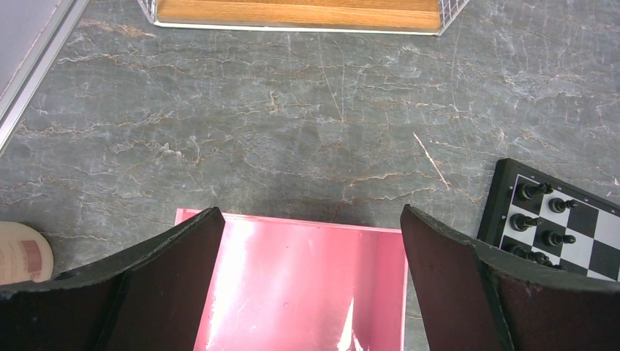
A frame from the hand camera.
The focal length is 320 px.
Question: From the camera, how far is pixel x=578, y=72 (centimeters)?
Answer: It's about 36.6 centimeters away.

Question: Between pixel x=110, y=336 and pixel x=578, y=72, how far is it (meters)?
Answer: Around 0.488 meters, point to point.

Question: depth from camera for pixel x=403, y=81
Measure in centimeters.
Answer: 33.4 centimeters.

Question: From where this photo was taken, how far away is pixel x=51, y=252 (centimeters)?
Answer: Roughly 26.4 centimeters from the viewpoint.

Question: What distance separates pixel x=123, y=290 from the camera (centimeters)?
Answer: Maybe 7.2 centimeters.

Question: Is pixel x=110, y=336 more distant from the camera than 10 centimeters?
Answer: no

